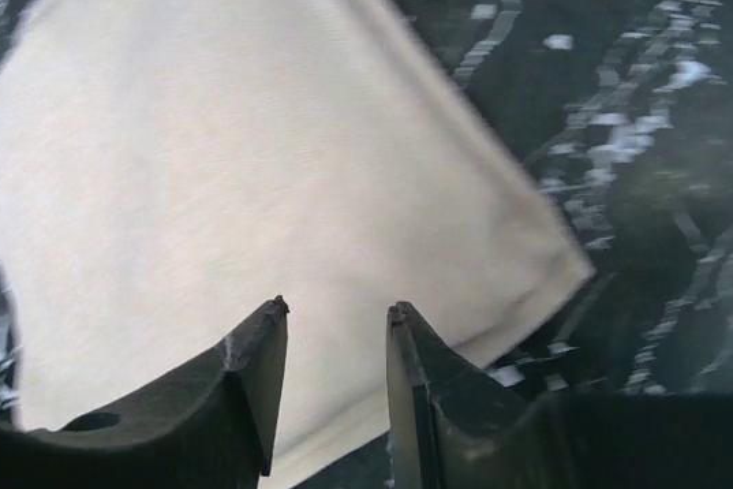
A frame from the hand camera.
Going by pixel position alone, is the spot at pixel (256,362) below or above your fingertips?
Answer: The spot at pixel (256,362) appears below the fingertips in the picture.
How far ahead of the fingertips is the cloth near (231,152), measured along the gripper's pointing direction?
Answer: The fingertips would draw even with the cloth near (231,152) after a forward move of 0.098m.
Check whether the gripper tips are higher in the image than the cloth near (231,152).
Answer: No.
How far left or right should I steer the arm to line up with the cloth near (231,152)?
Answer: The side offset from the fingertips to the cloth near (231,152) works out to 0.043m left.
